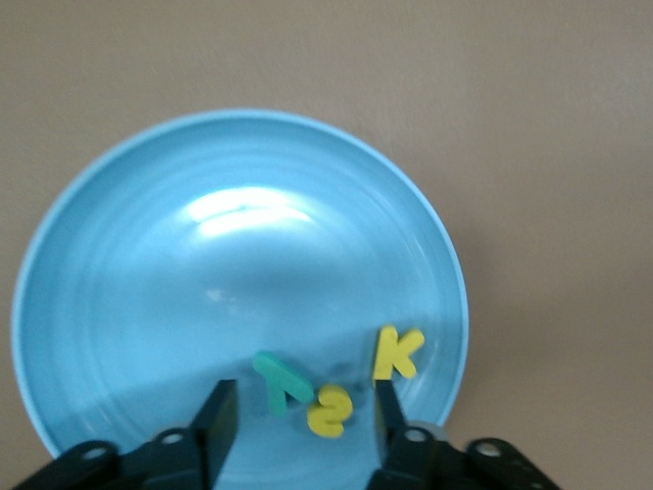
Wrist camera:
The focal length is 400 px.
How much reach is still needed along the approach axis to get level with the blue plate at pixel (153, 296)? Estimated 26 millimeters.
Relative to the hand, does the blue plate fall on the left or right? Left.
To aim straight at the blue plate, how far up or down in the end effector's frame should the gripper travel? 38 millimeters up.
